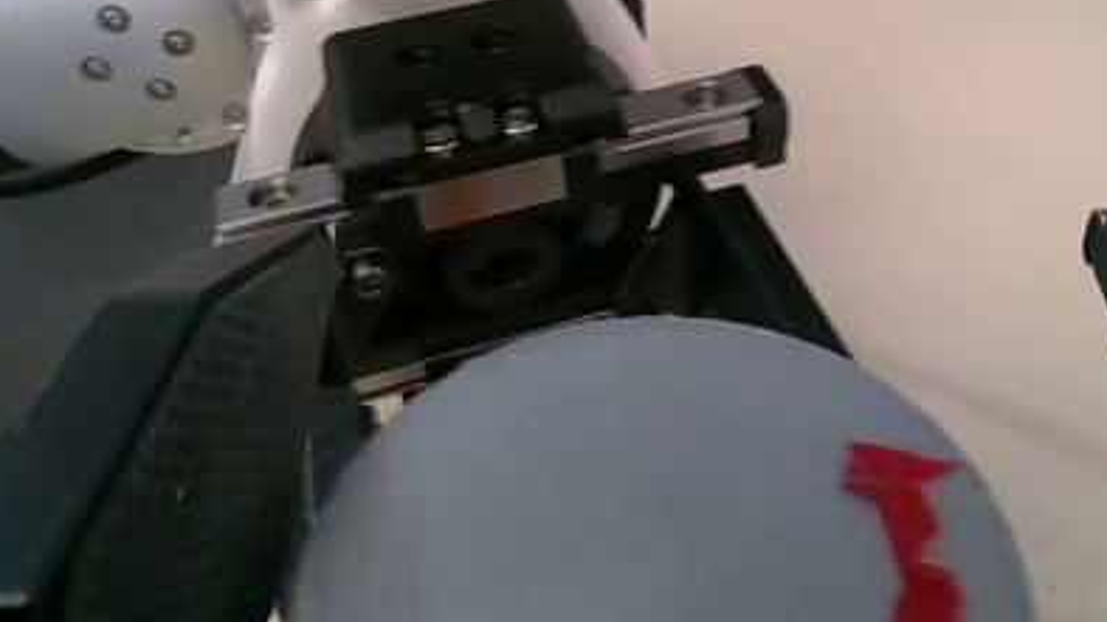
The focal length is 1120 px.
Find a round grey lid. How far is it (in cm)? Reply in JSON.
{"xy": [598, 595], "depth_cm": 7.0}
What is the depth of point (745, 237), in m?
0.150
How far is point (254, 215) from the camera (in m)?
0.146
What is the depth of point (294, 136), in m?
0.158
